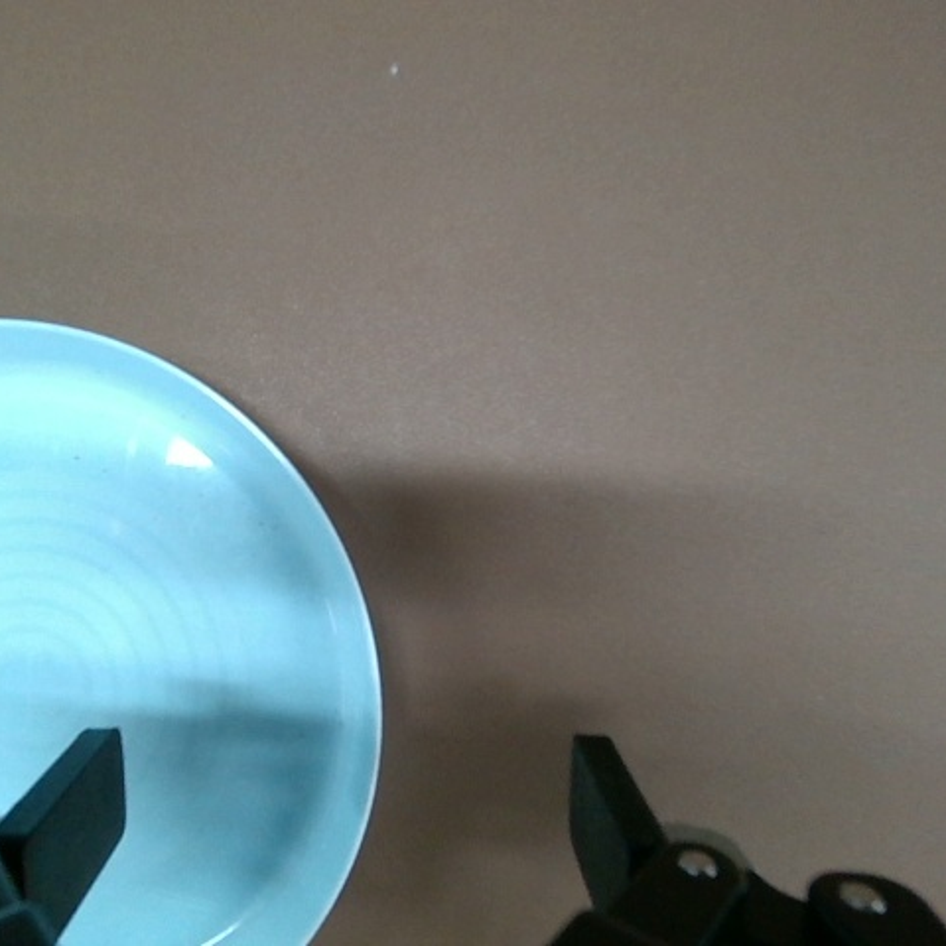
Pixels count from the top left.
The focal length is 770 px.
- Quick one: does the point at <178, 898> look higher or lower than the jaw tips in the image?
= lower
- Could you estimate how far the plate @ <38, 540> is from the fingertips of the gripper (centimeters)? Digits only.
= 10.0
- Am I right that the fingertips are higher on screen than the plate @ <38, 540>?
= no
